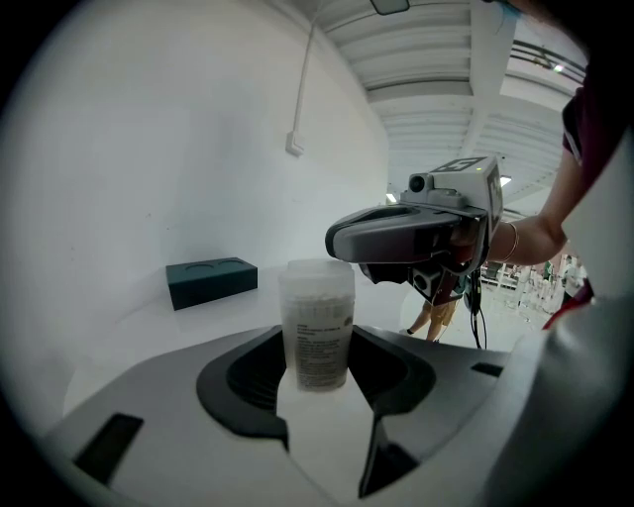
Operator: Distance of the surface at (386, 180) relative to the spot near (318, 322)?
Robot: A straight line from the spot near (318, 322) to the surface at (386, 180) would be 2551 millimeters long.
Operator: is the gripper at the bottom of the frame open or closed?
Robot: Its black jaws are parted, one on each side of the translucent container, so it isn't fully closed.
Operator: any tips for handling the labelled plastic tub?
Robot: Grip it gently around the sides and keep it upright, so it doesn't deform or spill anything that may be inside.
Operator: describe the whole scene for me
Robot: A translucent white container with a printed label stands between the black fingers of a gripper, with a dark green box on a white surface to the left. On the right, a person's arm holds a grey handheld device with a camera and a printed marker on it. Behind is a bright room with white walls, a corrugated white ceiling and someone's legs visible in the background.
